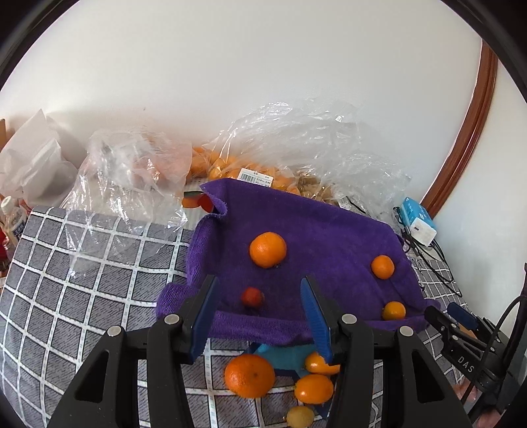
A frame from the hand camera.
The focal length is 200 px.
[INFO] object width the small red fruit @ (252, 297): 2.2 cm.
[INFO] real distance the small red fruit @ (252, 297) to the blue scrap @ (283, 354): 6.6 cm.
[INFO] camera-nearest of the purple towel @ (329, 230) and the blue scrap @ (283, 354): The blue scrap.
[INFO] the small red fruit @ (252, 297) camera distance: 18.2 cm.
